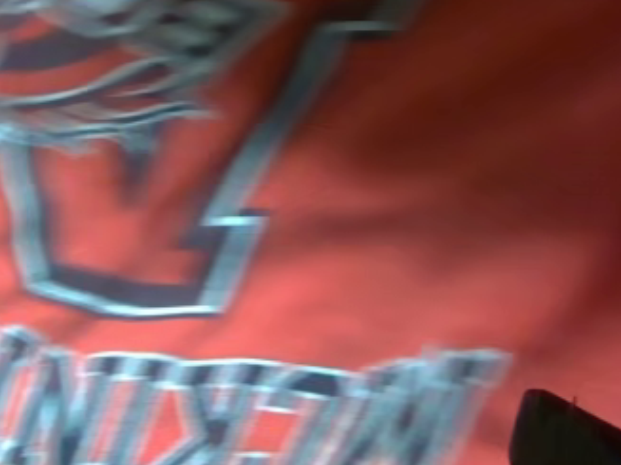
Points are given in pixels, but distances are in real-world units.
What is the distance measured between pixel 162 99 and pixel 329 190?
0.152 ft

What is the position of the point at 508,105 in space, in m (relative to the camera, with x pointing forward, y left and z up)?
(0.149, -0.044, 0.029)

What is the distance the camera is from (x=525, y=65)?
14.8 centimetres

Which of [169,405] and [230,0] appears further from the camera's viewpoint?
[169,405]

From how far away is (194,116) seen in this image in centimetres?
14.7

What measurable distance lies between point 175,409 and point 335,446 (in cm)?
4.3

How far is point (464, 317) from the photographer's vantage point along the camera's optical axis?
0.525 feet

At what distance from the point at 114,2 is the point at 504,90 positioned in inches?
3.65

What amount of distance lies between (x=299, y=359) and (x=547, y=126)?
0.081 m

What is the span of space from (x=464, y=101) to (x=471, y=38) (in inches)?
0.55

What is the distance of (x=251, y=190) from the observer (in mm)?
152

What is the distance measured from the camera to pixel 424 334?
0.527ft

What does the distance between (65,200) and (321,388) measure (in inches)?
3.23

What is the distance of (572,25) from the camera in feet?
0.480

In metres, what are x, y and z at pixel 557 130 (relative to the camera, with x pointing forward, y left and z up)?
(0.151, -0.055, 0.023)

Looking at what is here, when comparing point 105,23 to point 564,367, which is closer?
point 105,23

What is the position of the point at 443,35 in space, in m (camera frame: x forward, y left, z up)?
(0.146, -0.029, 0.045)

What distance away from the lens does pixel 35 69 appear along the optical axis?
143mm

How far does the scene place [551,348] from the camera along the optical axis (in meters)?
0.162

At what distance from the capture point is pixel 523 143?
0.497 feet
